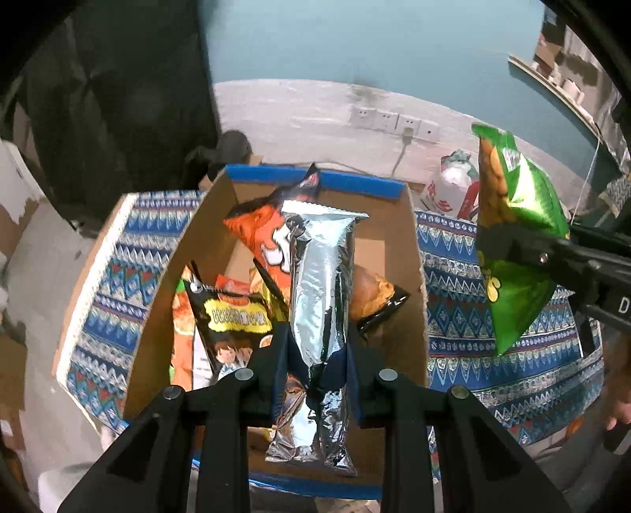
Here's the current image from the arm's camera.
Tell me the distance from the viewpoint to the spot at <307, 263>. Use millimeters. Return JSON. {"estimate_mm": 109}
Calculate the distance from the spot at <329, 332> to the spot at <307, 93>. Use millimeters. Return JSON. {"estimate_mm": 837}
Where along the depth axis is the spot at <307, 93>, counting from the camera in millimeters? Return JSON. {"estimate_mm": 672}
What distance separates the spot at <392, 405> from the camera in millimeters? Return JSON. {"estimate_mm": 64}
Say which is nearer to the lens: the spot at <329, 332> or the spot at <215, 120>. Return JSON. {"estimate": "spot at <329, 332>"}
Estimate depth: the spot at <301, 262>. Use millimeters. Return JSON. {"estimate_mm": 110}
